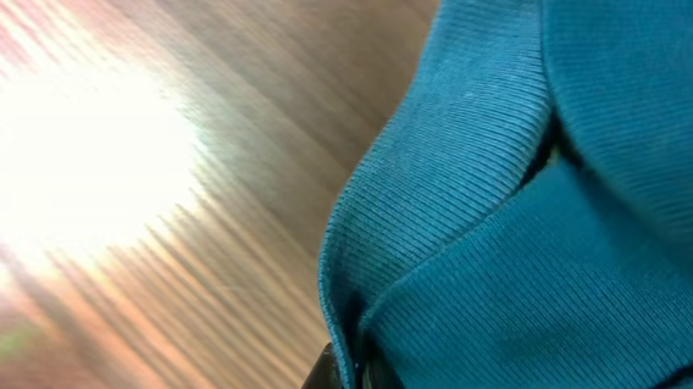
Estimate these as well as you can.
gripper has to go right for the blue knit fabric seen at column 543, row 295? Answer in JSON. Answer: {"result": true}
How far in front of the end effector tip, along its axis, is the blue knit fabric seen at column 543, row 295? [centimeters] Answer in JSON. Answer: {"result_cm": 4.1}
